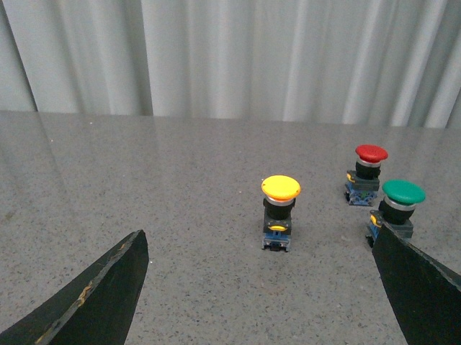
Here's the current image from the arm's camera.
> A tight bounding box around the yellow button @ (279,187) must grow to also include the red button @ (372,154). Which side edge has to be pushed outward, the left or right one?
A) right
B) left
A
> Seen by the camera, which item is not farther left, the yellow button @ (279,187) or the red button @ (372,154)?
A) the yellow button
B) the red button
B
